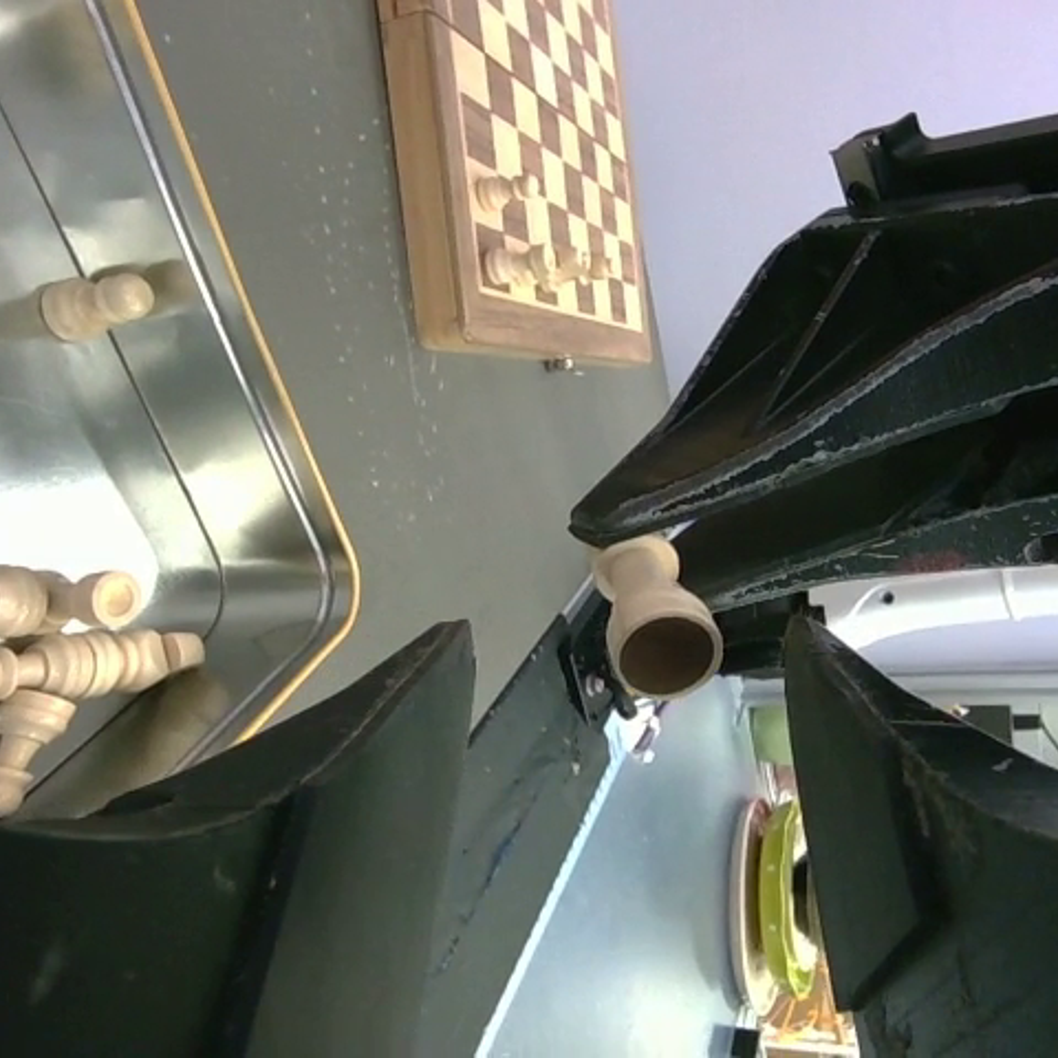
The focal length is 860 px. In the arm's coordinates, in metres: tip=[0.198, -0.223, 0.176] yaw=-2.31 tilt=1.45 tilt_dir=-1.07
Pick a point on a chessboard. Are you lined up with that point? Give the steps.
Chessboard: at (503, 87)
Where the gripper would land if it went straight down: (46, 688)
Error right in the image ≈ 0.153 m
Error up in the image ≈ 0.333 m
Image right, in the arm's axes = (cos(yaw), sin(yaw)) = (cos(-2.31), sin(-2.31)) = (-0.674, -0.739)
Image up, in the arm's axes = (-sin(yaw), cos(yaw)) = (0.739, -0.674)
Move = error right * image right + error up * image up = 0.153 * (-0.674, -0.739) + 0.333 * (0.739, -0.674) = (0.143, -0.338) m
Target = tip + move = (0.198, -0.223) + (0.143, -0.338) = (0.341, -0.561) m
Distance to move = sqrt(0.143^2 + (-0.338)^2) = 0.367 m
Lined up (within 0.02 m)? 0.367 >= 0.02, so no
